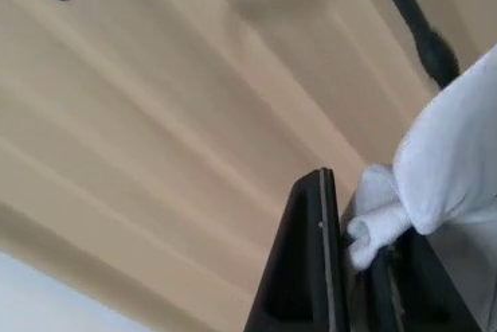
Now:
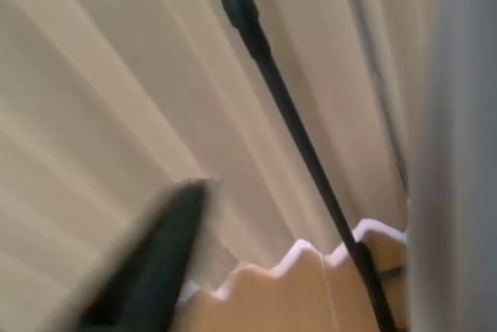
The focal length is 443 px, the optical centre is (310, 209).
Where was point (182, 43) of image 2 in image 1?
[369, 87]
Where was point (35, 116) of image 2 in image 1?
[245, 164]
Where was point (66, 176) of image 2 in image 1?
[269, 212]
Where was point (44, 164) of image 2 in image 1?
[252, 202]
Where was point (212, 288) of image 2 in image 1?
hidden
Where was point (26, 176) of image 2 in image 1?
[237, 213]
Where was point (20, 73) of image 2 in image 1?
[234, 130]
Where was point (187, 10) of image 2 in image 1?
[375, 56]
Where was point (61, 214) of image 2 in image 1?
[264, 243]
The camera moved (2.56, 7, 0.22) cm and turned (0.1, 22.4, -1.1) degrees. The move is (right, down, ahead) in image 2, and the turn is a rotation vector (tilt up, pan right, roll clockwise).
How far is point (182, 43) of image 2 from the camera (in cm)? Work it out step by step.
Same point in image 1: (369, 87)
Lens distortion: small
Without the rotation = (369, 87) rotated by (-0.1, -22.4, 1.1) degrees = (195, 84)
Disparity in y = 84 − 43 = 41 px
Pixels from centre = 84 − 209 = -125 px
Depth = (focal length × move down − pixels from centre × move ahead) ÷ disparity = (443 × 7 − (-125) × 0.22) ÷ 41 = (3101 − (-27.5)) ÷ 41 = 3128.5 ÷ 41 = 76.3 cm
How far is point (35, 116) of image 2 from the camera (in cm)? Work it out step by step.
Same point in image 1: (245, 164)
Lens distortion: small
Without the rotation = (245, 164) rotated by (-0.1, -22.4, 1.1) degrees = (48, 155)
Disparity in y = 155 − 116 = 39 px
Pixels from centre = 155 − 209 = -54 px
Depth = (focal length × move down − pixels from centre × move ahead) ÷ disparity = (443 × 7 − (-54) × 0.22) ÷ 39 = (3101 − (-11.88)) ÷ 39 = 3112.88 ÷ 39 = 79.8 cm
